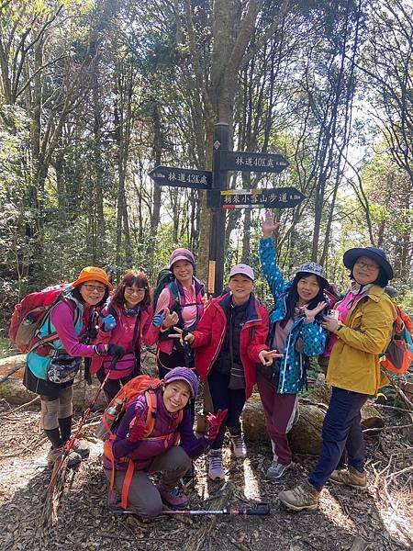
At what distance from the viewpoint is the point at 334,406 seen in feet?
9.57

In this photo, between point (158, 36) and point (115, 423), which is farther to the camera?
point (158, 36)

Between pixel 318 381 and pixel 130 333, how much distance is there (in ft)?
9.17

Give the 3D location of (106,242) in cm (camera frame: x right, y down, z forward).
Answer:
(-350, -114, 1291)

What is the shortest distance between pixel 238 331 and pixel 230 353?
21 cm

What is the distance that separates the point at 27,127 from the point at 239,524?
442 inches

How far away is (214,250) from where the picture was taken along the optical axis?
4020 millimetres

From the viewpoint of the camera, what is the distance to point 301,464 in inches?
141

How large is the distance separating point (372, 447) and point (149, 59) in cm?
1145

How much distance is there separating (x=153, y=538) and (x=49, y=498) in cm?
94

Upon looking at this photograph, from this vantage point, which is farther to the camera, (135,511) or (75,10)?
(75,10)

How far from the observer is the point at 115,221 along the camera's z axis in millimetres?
15023

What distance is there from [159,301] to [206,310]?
452 millimetres

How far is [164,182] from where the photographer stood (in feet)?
12.5

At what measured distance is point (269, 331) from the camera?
333cm

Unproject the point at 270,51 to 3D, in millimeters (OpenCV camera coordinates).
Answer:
(1903, -6667, 10961)

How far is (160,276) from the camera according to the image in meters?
3.66

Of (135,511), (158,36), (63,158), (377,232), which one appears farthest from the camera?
(377,232)

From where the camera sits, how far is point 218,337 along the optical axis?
329 cm

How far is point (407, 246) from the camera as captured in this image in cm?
1368

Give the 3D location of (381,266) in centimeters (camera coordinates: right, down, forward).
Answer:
(134, -7, 282)

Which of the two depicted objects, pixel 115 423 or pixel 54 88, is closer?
pixel 115 423

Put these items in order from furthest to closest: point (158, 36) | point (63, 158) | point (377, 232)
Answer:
1. point (377, 232)
2. point (63, 158)
3. point (158, 36)
